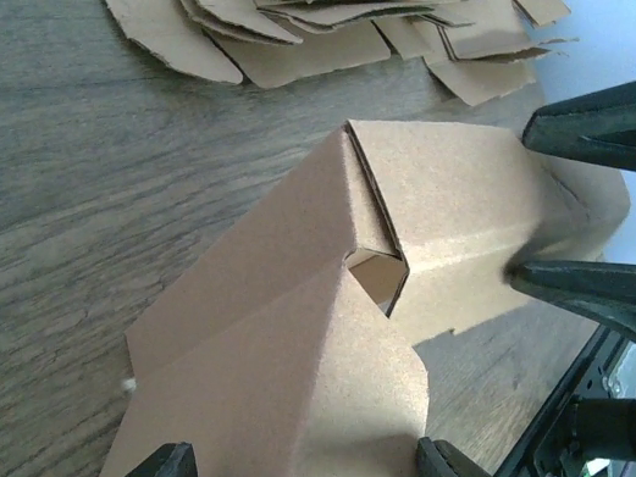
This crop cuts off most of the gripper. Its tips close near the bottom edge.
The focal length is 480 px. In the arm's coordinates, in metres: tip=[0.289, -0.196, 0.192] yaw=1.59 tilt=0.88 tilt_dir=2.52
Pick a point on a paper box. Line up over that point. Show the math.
Paper box: at (275, 359)
Going straight down, the gripper lands at: (305, 471)
Error right in the image: about -0.005 m
Error up in the image: about 0.022 m
Image right, in the arm's axes = (cos(yaw), sin(yaw)) = (cos(1.59), sin(1.59)) = (-0.019, 1.000)
Image up, in the arm's axes = (-sin(yaw), cos(yaw)) = (-1.000, -0.019)
Move = error right * image right + error up * image up = -0.005 * (-0.019, 1.000) + 0.022 * (-1.000, -0.019) = (-0.022, -0.005) m
New position = tip + move = (0.289, -0.196) + (-0.022, -0.005) = (0.267, -0.201) m
Distance to move = sqrt((-0.022)^2 + (-0.005)^2) = 0.023 m
Lined up already (within 0.02 m)? 0.023 >= 0.02, so no
